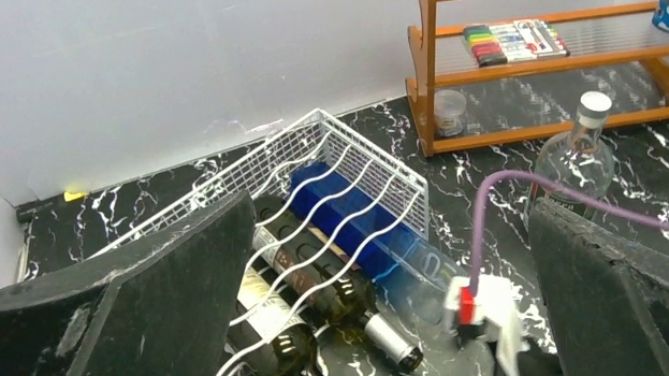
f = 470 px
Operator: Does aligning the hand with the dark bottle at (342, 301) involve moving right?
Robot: no
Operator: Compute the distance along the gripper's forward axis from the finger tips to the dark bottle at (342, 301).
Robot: Roughly 122 mm.
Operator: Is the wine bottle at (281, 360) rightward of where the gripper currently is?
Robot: no
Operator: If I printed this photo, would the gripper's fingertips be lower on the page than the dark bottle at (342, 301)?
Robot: No.
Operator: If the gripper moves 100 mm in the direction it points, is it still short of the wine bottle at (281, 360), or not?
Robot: no
